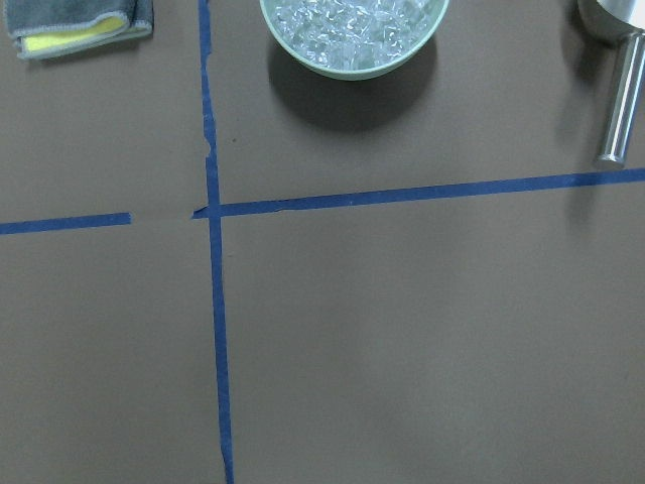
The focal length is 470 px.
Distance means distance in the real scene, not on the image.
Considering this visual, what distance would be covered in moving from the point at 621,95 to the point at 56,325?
461 mm

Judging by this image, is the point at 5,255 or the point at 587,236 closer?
the point at 587,236

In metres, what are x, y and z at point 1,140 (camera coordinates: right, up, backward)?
(-0.280, 0.087, -0.403)

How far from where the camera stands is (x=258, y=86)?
38.3 cm

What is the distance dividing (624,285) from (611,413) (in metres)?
0.096

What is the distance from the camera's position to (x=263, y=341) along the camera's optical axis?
1.227 feet

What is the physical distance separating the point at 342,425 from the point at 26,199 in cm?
32.5

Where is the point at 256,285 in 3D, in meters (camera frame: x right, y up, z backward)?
(-0.054, -0.037, -0.376)

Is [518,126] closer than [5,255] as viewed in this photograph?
Yes

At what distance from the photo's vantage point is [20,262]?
1.301 ft

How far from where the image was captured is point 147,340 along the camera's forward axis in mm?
383

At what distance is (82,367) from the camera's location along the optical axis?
387mm

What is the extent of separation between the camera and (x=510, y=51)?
36.5 cm

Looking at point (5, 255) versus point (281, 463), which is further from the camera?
point (5, 255)

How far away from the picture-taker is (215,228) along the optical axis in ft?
1.252

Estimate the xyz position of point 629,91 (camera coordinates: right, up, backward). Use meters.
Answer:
(0.202, 0.099, -0.307)

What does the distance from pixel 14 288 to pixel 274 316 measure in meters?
0.226

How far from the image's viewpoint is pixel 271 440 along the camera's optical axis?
0.370m

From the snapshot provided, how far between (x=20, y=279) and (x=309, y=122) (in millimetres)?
279

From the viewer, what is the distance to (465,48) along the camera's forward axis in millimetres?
368

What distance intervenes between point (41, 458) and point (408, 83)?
432 mm
